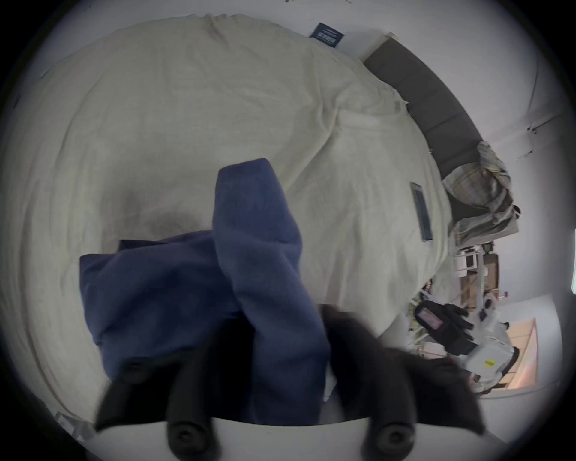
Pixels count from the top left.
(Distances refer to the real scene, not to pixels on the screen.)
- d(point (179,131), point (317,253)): 0.214 metres.
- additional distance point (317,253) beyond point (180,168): 0.055 metres.
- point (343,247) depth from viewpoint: 0.215 metres.
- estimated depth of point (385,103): 0.444 metres.
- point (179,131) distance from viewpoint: 0.144 metres.
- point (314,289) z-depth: 0.186 metres.
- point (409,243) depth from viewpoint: 0.310 metres.
